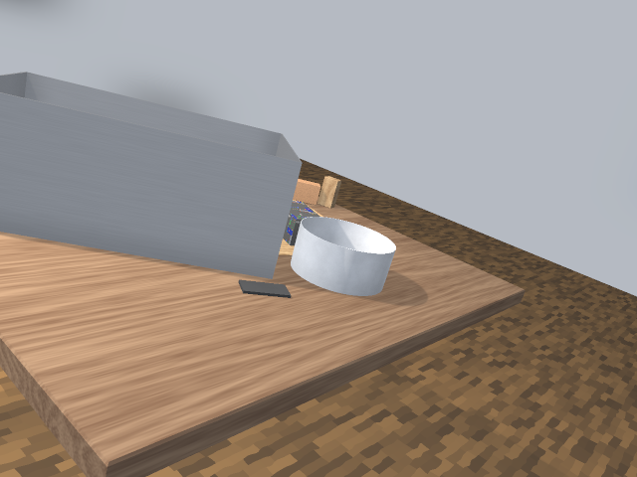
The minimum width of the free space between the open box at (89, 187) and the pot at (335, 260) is 3.3 centimetres.
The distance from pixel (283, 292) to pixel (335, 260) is 8.9 centimetres.
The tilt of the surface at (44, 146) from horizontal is 90°.
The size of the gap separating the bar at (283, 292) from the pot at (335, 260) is 5.0 centimetres.
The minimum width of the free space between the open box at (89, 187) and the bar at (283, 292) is 1.9 centimetres.
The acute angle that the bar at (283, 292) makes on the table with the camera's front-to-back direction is 67°.
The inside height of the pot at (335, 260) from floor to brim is 5.7 centimetres.
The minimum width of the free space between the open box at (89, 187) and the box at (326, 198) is 28.6 centimetres.
